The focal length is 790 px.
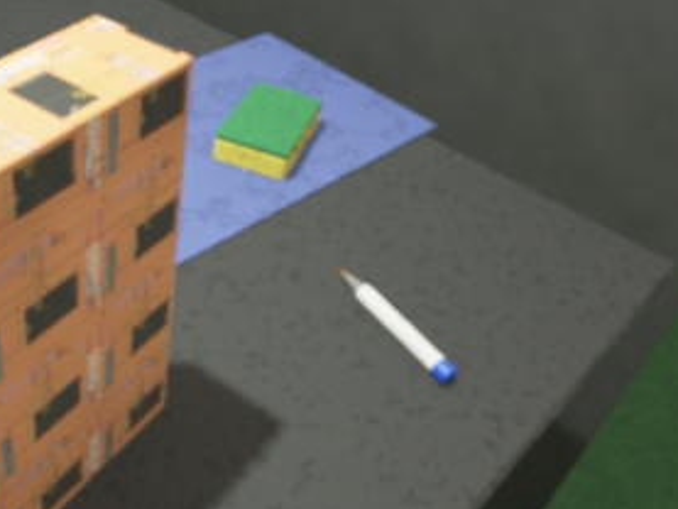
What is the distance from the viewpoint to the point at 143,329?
388 mm

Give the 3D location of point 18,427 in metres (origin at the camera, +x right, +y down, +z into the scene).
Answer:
(-0.138, 0.075, 0.323)

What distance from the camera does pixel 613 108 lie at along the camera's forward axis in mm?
883

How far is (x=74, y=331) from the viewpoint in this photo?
328mm

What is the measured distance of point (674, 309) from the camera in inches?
37.48

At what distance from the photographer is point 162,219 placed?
352 millimetres

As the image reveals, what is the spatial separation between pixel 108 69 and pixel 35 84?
0.030 meters

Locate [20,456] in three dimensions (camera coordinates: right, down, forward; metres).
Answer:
(-0.142, 0.091, 0.336)

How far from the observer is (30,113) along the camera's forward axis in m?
0.261

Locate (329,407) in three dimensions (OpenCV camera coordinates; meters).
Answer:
(-0.009, 0.091, 0.490)

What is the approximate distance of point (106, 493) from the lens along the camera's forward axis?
1.357 ft

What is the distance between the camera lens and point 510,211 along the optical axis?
2.217 ft

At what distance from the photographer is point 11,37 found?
0.745 m
